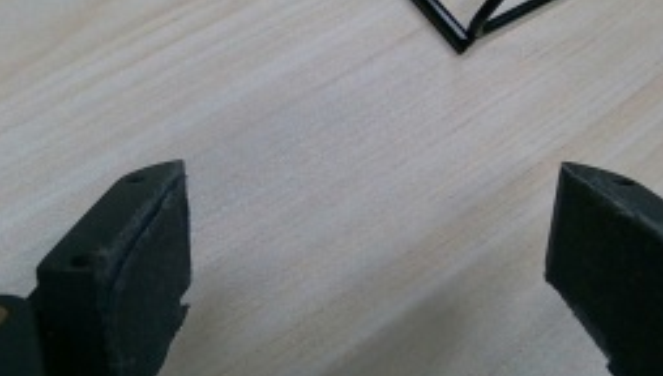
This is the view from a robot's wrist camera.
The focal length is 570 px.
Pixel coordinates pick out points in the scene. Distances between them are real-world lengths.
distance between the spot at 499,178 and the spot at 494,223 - 0.012 m
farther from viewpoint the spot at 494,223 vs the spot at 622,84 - The spot at 622,84
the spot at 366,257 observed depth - 0.125 m
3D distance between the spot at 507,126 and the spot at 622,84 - 0.037 m
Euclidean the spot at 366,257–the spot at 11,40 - 0.102 m
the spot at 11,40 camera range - 0.136 m
